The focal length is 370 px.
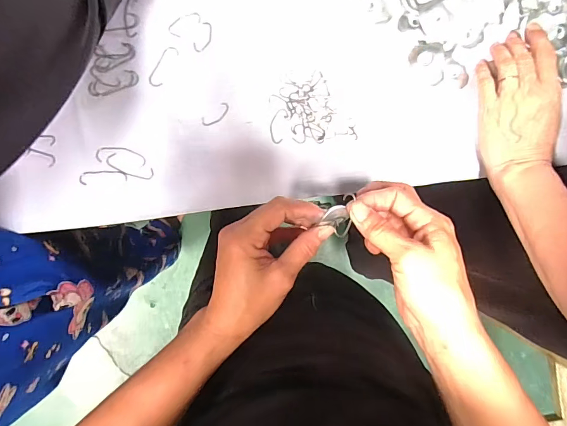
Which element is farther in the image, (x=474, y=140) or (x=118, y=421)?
(x=474, y=140)

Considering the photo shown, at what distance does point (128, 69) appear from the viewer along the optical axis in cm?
38.1

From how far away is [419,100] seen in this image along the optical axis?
398 mm

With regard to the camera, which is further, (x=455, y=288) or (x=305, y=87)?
(x=305, y=87)

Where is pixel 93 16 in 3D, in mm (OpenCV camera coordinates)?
(-116, -120, 226)

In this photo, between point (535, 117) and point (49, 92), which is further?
point (535, 117)

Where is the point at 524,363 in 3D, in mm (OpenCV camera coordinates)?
(819, 510, 1262)

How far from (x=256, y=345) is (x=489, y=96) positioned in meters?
0.338

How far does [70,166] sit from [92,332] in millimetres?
233

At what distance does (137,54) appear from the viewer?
0.380 m

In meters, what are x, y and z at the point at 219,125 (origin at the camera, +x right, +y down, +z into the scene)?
(-0.067, -0.093, 0.392)

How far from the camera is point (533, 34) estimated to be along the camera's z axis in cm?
38.4

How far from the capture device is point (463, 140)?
1.340ft

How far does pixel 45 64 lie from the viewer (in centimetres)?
18.9

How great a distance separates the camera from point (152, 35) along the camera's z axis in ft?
1.244

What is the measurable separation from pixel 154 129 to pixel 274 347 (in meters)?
0.250

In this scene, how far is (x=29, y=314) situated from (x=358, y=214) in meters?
0.317

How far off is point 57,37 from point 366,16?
304 millimetres

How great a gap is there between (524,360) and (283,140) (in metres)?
1.326

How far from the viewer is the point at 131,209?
38.5 cm

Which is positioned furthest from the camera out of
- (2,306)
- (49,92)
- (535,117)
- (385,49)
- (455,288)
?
(385,49)

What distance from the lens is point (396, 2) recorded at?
38.8 centimetres

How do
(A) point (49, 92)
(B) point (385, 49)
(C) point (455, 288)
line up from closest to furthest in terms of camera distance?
(A) point (49, 92) → (C) point (455, 288) → (B) point (385, 49)
